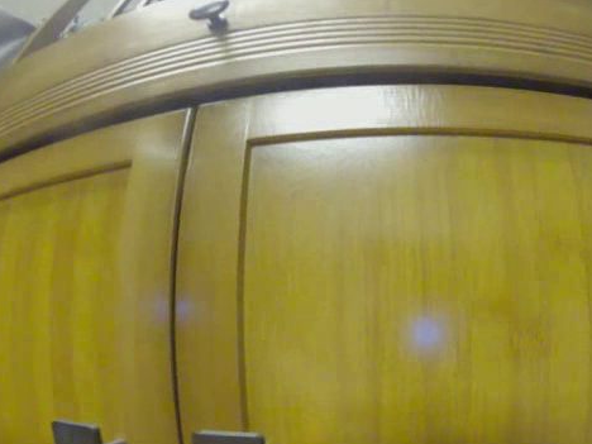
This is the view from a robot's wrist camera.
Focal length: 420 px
Does the spot at (505, 60) sit beyond the 310 mm mark from the camera? (Y/N)
Answer:
N.
does the spot at (139, 415) exceed 300 mm in distance from the camera
(Y/N)
Answer:
N.
How far is the spot at (590, 397) from where the picture was taken in mm?
Answer:
128
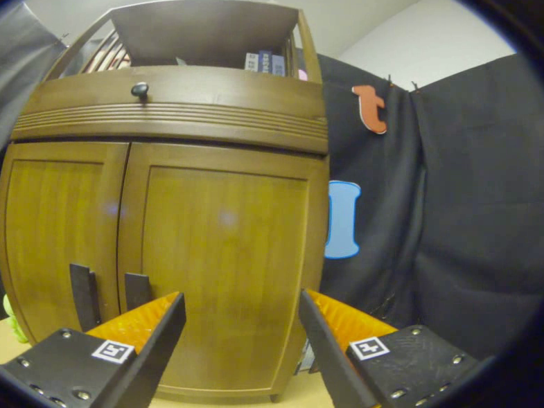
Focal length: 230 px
Does the spot at (247, 172) sit beyond the 100 mm mark from the camera? (Y/N)
Answer:
Y.
does the spot at (425, 182) exceed 650 mm in distance from the camera
(Y/N)
Answer:
Y.
How far is the spot at (211, 319) from where the picture was taken in mm?
Answer:
256
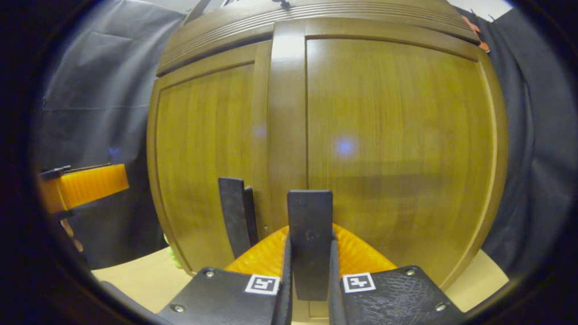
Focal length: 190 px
Does the spot at (216, 230) sit beyond the 100 mm mark from the camera? (Y/N)
Answer:
Y.
does the spot at (173, 158) exceed 340 mm in distance from the camera
(Y/N)
Answer:
N.
How far is the spot at (268, 149) from where the picture was taken in mm?
Answer:
145
